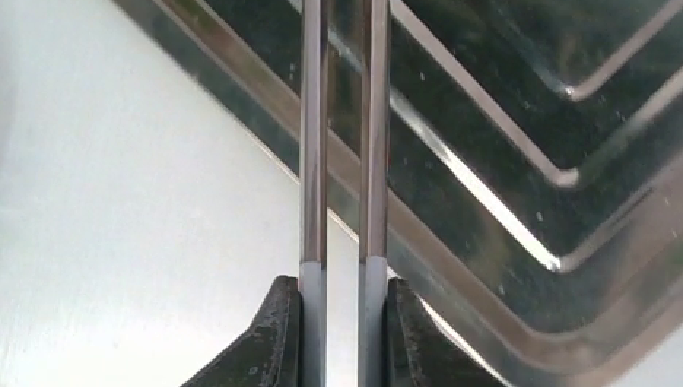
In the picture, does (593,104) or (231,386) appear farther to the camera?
(593,104)

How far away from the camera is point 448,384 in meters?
0.083

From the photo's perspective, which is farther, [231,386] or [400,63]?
[400,63]

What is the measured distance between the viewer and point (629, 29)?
21.7cm

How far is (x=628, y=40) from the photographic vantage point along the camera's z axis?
0.218 m

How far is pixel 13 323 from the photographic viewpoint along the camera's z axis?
0.770 ft

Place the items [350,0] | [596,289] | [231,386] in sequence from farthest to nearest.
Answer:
1. [596,289]
2. [350,0]
3. [231,386]

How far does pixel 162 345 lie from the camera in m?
0.236

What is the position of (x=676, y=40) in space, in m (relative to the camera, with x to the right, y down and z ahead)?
(0.117, -0.053, 0.218)

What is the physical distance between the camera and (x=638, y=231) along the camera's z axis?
0.229 meters

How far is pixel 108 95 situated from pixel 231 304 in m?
0.086

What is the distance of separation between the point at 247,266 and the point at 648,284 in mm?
150

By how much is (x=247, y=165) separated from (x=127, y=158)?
0.042 meters

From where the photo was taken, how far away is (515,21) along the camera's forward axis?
0.217 m

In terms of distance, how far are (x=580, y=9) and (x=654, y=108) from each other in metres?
0.045

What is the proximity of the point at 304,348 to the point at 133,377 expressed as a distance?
161 millimetres

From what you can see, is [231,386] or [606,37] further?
[606,37]

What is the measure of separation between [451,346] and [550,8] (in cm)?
15.6

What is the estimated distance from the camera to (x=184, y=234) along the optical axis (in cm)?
22.9

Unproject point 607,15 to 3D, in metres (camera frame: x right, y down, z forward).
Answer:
(0.092, -0.061, 0.216)

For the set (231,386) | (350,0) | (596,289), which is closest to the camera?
(231,386)

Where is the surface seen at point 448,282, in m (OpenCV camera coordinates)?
(0.040, 0.033, 0.231)

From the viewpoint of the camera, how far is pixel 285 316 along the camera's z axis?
113 mm
